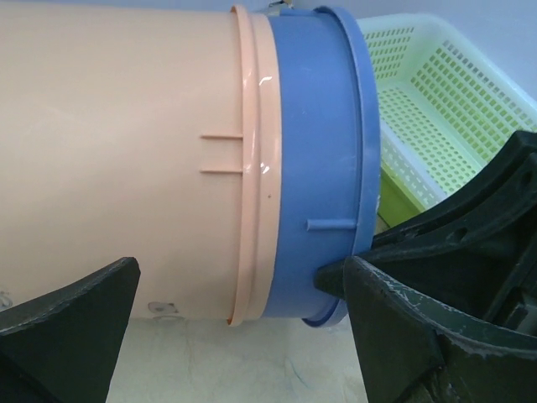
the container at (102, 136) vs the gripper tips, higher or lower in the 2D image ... higher
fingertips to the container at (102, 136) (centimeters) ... 8.7
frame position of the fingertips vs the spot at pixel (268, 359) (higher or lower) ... higher
